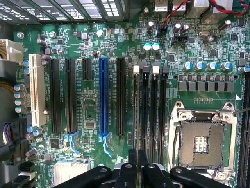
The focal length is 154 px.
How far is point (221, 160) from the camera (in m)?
0.181
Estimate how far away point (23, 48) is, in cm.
19.1
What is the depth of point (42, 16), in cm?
16.9
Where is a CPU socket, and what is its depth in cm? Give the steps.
Pixel: (201, 136)
Opposite edges: (168, 140), (235, 144)
Size in the image = √((235 - 168)² + (144 - 140)²) = 67 px
Actual size ≈ 7.8 cm
Depth = focal length · actual size / size in the image = 154 · 7.8 / 67 = 17.9 cm
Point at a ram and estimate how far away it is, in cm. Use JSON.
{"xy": [136, 114], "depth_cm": 18.5}
